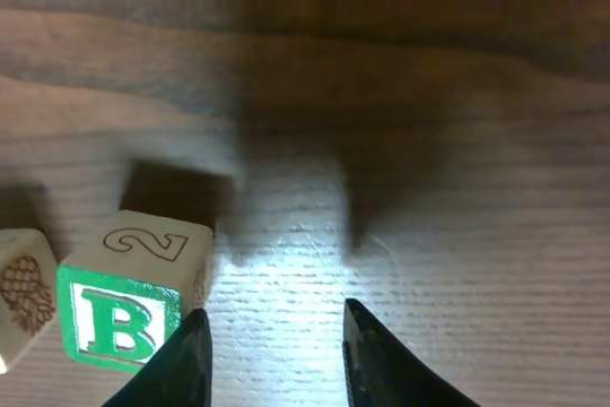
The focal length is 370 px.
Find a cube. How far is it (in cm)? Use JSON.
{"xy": [131, 277], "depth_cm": 8.5}
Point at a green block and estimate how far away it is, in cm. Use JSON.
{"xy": [119, 311], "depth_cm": 8.7}
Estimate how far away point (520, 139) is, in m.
0.088
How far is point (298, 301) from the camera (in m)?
0.115
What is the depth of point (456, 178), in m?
0.093
